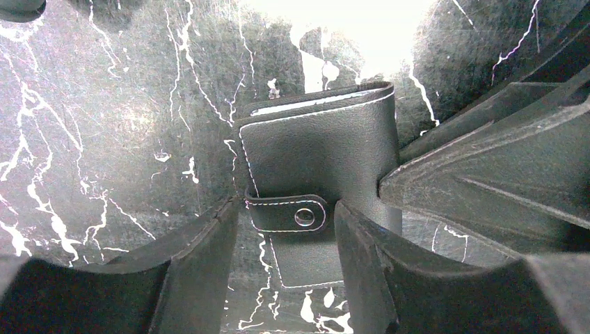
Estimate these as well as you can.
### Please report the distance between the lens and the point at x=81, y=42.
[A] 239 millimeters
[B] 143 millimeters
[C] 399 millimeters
B

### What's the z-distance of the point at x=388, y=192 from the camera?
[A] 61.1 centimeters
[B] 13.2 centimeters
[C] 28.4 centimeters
B

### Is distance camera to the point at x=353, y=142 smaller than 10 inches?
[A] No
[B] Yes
B

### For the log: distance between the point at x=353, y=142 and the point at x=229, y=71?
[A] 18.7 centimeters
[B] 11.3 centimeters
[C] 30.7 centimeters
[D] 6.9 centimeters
D

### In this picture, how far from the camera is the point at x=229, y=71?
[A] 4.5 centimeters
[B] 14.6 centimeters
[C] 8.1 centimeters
B

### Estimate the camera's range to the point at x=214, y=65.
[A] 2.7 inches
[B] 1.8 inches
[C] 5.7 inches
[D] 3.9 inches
C

